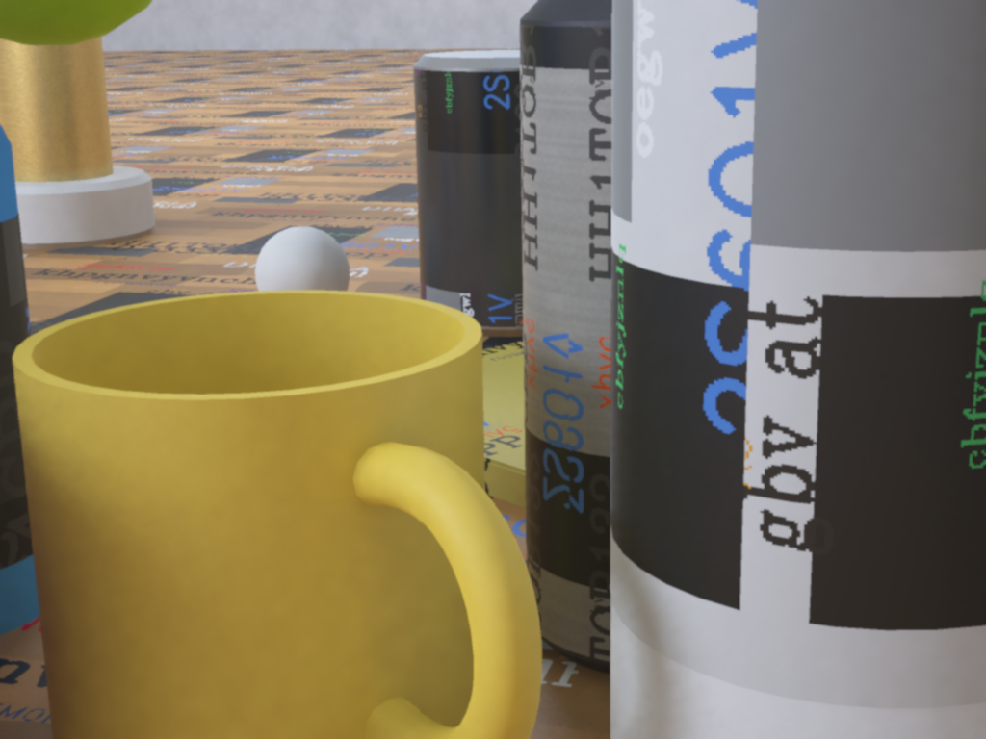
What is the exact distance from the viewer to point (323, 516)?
0.733 feet

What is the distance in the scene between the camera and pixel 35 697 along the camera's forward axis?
29.1 cm

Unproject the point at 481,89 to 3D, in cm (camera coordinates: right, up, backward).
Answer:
(-0.4, 10.7, -55.5)

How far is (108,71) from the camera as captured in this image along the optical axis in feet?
8.56

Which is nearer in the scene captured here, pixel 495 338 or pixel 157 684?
pixel 157 684

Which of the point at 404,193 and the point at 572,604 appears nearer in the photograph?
the point at 572,604

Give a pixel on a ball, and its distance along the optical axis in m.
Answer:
(302, 262), 0.596 m

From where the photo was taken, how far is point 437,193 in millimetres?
577

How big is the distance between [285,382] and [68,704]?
8.0 centimetres

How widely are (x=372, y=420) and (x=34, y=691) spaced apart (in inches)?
4.60

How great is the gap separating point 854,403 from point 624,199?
1.79 inches

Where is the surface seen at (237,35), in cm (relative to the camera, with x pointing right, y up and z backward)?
(-60.8, 79.6, -345.5)

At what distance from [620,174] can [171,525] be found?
8.6 cm

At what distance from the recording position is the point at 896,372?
18.6 cm

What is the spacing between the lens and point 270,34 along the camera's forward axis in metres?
3.43

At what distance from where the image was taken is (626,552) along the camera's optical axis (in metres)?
0.22

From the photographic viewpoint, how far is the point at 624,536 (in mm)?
222

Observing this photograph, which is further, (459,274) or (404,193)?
(404,193)
